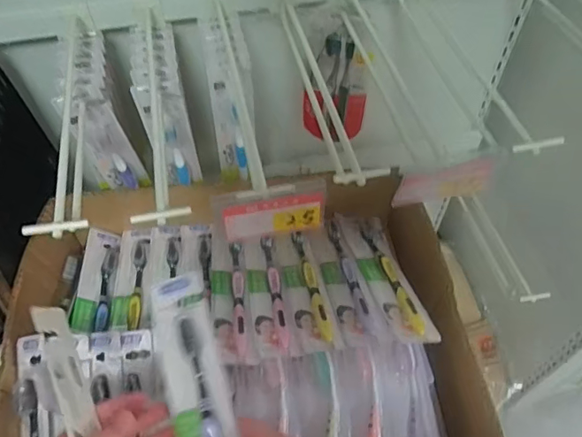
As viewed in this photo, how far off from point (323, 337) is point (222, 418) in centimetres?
13.4

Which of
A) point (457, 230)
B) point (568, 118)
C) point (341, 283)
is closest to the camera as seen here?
point (341, 283)

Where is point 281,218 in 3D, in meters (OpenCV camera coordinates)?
(-0.007, 0.000, 0.376)

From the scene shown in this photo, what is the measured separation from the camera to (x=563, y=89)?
0.77 meters

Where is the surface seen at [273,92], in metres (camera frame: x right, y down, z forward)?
(-0.022, -0.160, 0.670)

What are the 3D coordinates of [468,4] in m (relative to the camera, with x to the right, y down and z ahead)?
(0.209, -0.252, 0.623)

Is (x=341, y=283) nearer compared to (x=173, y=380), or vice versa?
(x=173, y=380)

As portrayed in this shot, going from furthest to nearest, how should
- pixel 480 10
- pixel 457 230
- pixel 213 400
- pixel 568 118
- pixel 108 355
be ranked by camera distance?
pixel 457 230
pixel 568 118
pixel 480 10
pixel 108 355
pixel 213 400

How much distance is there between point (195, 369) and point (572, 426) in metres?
0.95

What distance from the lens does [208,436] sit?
37.2cm

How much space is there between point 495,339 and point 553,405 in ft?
0.75

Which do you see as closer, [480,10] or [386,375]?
[386,375]

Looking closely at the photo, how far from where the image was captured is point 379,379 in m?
0.50

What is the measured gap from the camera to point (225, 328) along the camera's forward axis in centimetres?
48.3

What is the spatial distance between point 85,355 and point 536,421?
3.155 feet

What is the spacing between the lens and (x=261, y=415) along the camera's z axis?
1.621ft

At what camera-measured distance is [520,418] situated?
1.11 metres

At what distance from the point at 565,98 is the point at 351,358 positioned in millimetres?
533

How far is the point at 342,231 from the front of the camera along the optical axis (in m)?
0.62

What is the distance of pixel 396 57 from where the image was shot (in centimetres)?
65.6

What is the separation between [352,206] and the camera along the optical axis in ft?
2.25

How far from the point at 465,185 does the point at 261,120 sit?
34.3 centimetres

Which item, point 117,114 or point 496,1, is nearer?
point 117,114
